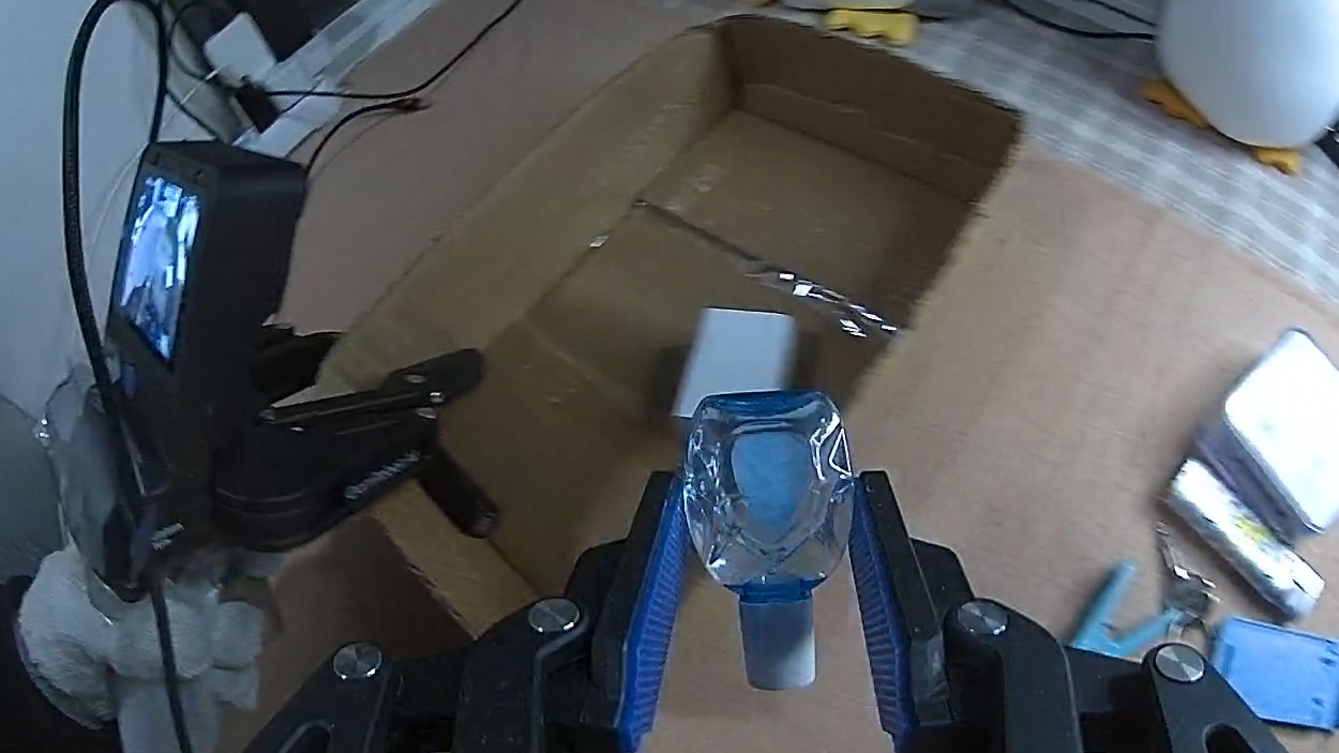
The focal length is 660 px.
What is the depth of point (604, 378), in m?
0.265
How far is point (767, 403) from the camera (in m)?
0.121
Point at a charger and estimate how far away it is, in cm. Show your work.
Location: (742, 355)
Opposite edges: (683, 362), (791, 371)
Size in the image = sqrt((791 - 683)**2 + (371 - 362)**2) = 108 px
Physical size ~ 3.9 cm
Depth = focal length * physical size / size in the image = 660 * 3.9 / 108 = 23.8 cm
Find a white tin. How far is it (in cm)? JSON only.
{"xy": [1299, 424], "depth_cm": 19.4}
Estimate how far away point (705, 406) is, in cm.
12.4
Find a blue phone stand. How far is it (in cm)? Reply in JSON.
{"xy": [1283, 671], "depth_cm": 16.3}
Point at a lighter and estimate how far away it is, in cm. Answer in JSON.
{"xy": [1246, 547], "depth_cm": 18.7}
